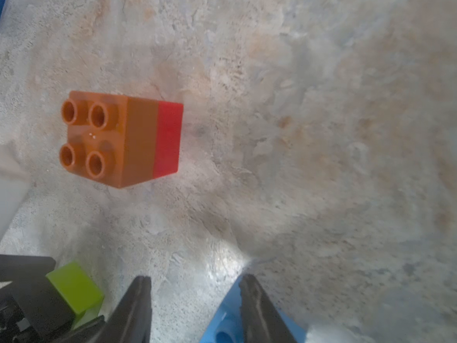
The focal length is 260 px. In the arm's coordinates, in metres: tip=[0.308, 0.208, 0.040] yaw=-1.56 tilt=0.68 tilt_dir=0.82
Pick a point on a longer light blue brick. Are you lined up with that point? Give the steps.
Longer light blue brick: at (219, 329)
Spot straight below the gripper: (224, 255)
Gap right in the image ≈ 0.008 m
Gap up in the image ≈ -0.017 m
Image right, in the arm's axes = (cos(yaw), sin(yaw)) = (cos(-1.56), sin(-1.56)) = (0.011, -1.000)
Image up, in the arm's axes = (-sin(yaw), cos(yaw)) = (1.000, 0.011)
Move = gap right × image right + gap up × image up = 0.008 × (0.011, -1.000) + (-0.017) × (1.000, 0.011) = (-0.017, -0.008) m
Target = tip + move = (0.308, 0.208) + (-0.017, -0.008) = (0.291, 0.200) m
Length of the move = √((-0.017)² + (-0.008)²) = 0.019 m
Lined up (within 0.02 m)? 0.019 < 0.02, so yes
